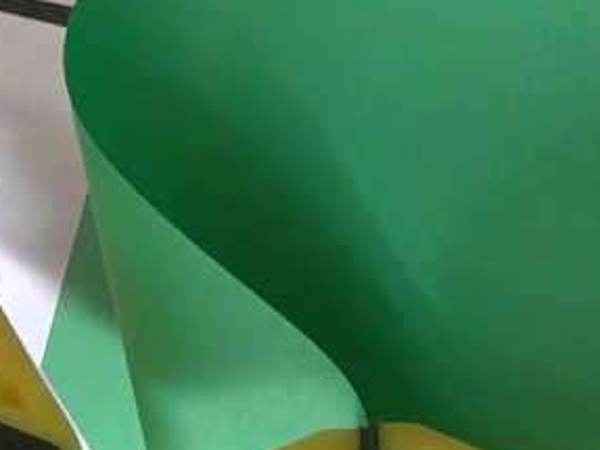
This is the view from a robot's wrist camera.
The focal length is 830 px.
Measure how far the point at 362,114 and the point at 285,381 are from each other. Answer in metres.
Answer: Approximately 0.034 m.
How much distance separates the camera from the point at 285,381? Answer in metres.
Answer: Approximately 0.103 m.
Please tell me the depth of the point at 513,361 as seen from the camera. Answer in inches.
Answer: Approximately 3.7 in.
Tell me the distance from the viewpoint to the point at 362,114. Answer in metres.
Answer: Approximately 0.100 m.
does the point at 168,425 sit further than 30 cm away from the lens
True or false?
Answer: False.
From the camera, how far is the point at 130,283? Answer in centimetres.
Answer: Approximately 11.7 cm.
